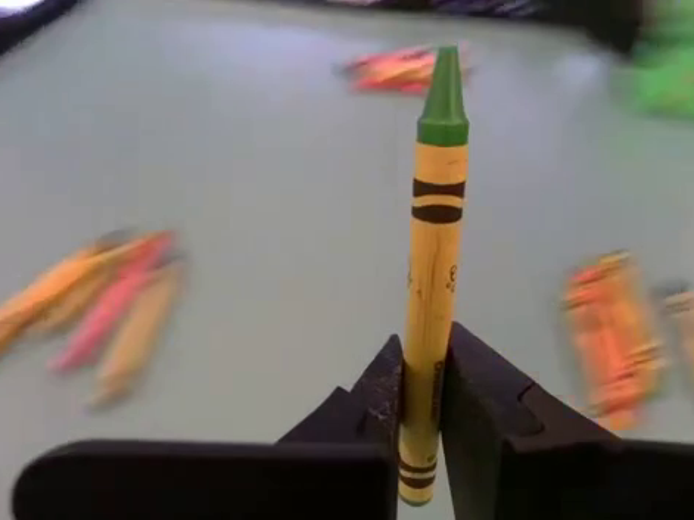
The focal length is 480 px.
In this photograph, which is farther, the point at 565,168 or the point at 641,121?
the point at 641,121

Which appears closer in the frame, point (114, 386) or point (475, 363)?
point (475, 363)

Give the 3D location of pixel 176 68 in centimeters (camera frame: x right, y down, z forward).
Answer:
(-15.0, -16.8, 42.1)

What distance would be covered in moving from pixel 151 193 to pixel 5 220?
0.09 meters

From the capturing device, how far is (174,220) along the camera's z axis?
0.29 m

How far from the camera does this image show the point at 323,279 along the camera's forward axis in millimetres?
265

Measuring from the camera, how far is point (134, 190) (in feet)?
1.02

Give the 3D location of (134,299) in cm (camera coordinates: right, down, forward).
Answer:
(-11.0, 2.1, 24.9)

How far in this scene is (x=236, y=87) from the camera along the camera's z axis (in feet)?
1.31

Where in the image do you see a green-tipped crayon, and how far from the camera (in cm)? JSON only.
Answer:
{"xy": [429, 260], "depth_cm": 8.0}

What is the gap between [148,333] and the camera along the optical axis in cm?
23.5

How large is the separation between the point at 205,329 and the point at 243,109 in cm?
20.6

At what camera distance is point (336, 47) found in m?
0.46

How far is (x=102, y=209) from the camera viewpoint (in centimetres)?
29.9

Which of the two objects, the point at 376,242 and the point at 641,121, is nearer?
the point at 376,242

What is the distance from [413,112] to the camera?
0.38 m

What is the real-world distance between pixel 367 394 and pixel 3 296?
0.26 metres

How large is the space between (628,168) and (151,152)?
34.3cm
